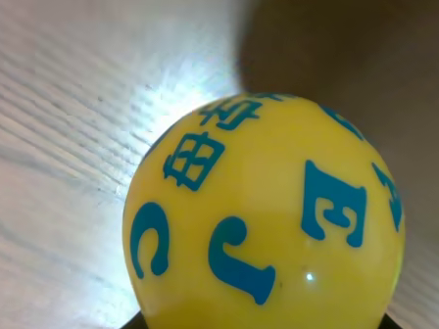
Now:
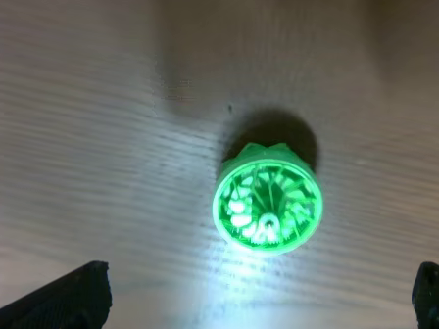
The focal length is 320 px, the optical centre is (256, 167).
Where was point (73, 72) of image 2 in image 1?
[422, 117]
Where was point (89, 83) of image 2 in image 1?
[427, 132]
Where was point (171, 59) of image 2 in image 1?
out of view
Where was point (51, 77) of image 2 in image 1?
[397, 113]
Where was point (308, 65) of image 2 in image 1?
out of view
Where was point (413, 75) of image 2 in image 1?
out of view
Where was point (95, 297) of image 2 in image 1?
on the gripper
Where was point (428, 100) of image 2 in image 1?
out of view
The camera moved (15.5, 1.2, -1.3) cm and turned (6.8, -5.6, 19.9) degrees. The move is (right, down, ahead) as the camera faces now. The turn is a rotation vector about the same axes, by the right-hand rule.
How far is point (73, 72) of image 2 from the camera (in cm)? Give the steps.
In image 1: (422, 117)
Lens distortion: small
Corrected for the turn = (422, 117) rotated by (-6.8, 5.6, -19.9) degrees = (437, 93)
Disparity in x = 437 - 73 = 364 px
Pixels from centre = 437 - 256 = 181 px
Depth = (focal length * move right - pixels from centre * move ahead) / disparity = (320 * 15.5 - 181 * (-1.3)) / 364 = (4960 - (-235.3)) / 364 = 5195.3 / 364 = 14.3 cm
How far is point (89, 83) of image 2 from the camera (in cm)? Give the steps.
In image 1: (427, 132)
Lens distortion: small
Corrected for the turn = (427, 132) rotated by (-6.8, 5.6, -19.9) degrees = (449, 105)
Disparity in x = 449 - 89 = 360 px
Pixels from centre = 449 - 256 = 193 px
Depth = (focal length * move right - pixels from centre * move ahead) / disparity = (320 * 15.5 - 193 * (-1.3)) / 360 = (4960 - (-250.9)) / 360 = 5210.9 / 360 = 14.5 cm
